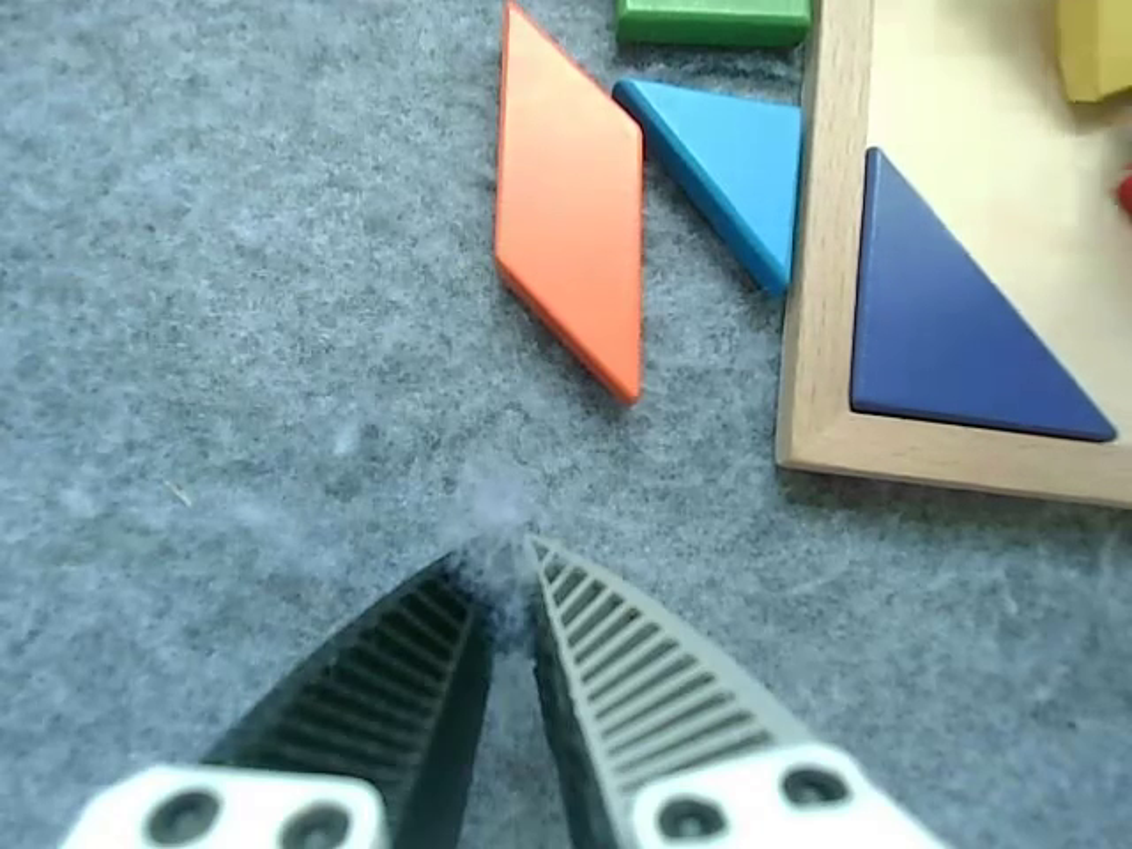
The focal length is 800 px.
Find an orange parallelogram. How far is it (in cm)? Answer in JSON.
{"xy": [572, 195], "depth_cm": 13.6}
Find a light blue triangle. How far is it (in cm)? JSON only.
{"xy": [734, 158], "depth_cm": 13.9}
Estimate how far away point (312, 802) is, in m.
0.072
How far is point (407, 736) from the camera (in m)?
0.090
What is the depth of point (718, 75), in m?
0.151
